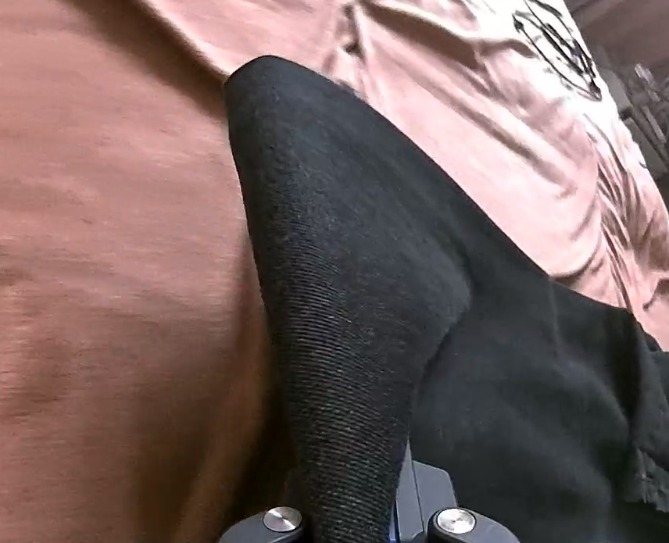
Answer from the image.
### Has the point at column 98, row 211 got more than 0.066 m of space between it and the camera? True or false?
true

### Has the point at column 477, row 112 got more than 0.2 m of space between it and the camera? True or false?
true

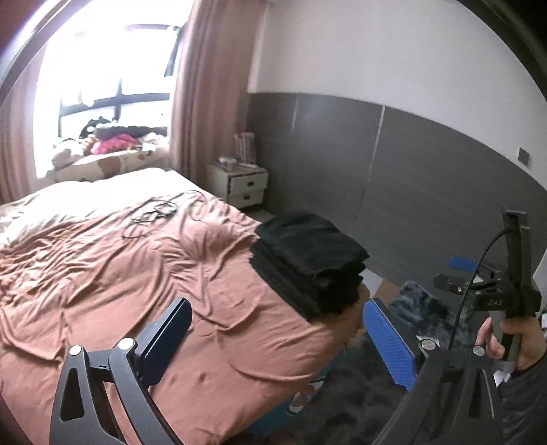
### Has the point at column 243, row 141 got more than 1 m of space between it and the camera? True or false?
true

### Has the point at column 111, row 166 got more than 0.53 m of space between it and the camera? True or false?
true

